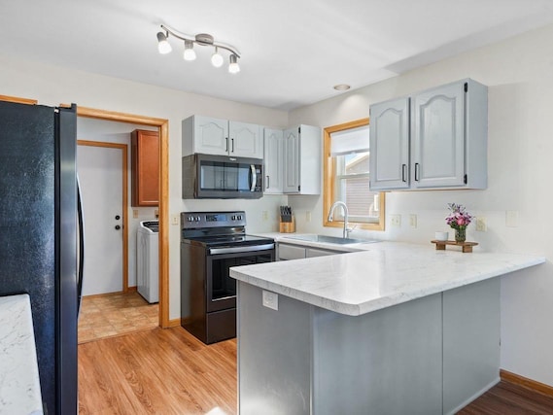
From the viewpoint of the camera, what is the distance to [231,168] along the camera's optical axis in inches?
141

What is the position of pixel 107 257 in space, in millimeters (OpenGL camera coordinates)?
(-2227, -653, -4683)

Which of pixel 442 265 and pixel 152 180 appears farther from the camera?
pixel 152 180

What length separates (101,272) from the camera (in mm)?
4647

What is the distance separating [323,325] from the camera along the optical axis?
1436mm

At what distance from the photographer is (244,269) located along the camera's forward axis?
179 centimetres

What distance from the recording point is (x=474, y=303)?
225 centimetres

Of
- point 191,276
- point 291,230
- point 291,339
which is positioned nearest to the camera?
point 291,339

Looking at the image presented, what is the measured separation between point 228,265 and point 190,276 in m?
0.41

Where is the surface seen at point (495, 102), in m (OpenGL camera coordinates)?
(1.54, 0.74, -2.54)

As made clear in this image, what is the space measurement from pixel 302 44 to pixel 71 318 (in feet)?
7.20

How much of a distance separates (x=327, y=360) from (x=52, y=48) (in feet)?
9.15

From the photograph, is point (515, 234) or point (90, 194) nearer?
point (515, 234)

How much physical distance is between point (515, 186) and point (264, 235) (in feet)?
7.41

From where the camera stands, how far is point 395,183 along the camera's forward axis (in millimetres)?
2783

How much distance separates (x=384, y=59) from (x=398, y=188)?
3.33 feet

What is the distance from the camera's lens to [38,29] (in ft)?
7.56

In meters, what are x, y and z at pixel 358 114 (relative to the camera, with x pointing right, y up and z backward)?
(0.81, 0.92, -3.55)

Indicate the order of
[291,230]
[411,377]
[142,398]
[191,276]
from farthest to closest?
[291,230] > [191,276] > [142,398] > [411,377]

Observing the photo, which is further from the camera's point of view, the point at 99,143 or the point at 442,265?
the point at 99,143

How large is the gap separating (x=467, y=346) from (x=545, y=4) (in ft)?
6.68

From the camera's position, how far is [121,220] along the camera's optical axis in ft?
15.7

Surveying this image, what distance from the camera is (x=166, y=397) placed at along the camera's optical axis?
88.3 inches
